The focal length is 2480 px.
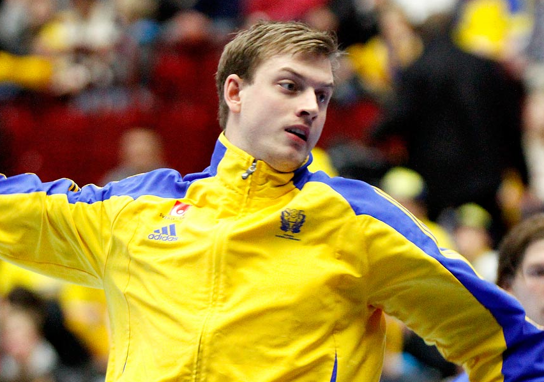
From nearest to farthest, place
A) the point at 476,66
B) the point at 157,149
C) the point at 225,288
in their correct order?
the point at 225,288, the point at 476,66, the point at 157,149

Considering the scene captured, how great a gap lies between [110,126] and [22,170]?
3.07 ft

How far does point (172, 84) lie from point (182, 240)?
17.3 metres

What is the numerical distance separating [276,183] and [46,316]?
38.4 ft

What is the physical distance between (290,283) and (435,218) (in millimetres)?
11557

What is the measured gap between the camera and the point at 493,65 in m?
18.3

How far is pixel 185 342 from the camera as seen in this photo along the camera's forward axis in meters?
6.71

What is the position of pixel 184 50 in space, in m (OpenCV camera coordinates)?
(-0.86, -1.37, 24.25)

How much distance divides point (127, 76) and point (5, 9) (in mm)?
3807

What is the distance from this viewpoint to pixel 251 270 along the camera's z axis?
6826mm

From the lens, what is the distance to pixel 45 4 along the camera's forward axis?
27415 millimetres

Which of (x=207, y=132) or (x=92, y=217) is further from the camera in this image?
(x=207, y=132)

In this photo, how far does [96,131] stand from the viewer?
77.9 ft

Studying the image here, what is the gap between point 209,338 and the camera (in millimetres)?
6660

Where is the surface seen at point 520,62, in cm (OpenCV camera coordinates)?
(208, -107, 2082)

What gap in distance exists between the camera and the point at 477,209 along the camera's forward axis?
17646 millimetres

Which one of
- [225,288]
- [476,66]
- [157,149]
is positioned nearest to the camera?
[225,288]

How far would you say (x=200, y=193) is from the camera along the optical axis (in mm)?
7233

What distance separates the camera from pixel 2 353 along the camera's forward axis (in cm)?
1942

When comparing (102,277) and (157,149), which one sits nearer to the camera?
(102,277)

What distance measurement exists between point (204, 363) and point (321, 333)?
0.36m

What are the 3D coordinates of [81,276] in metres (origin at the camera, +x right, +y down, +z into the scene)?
(-0.59, 0.27, 7.68)

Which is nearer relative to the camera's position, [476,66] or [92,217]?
[92,217]
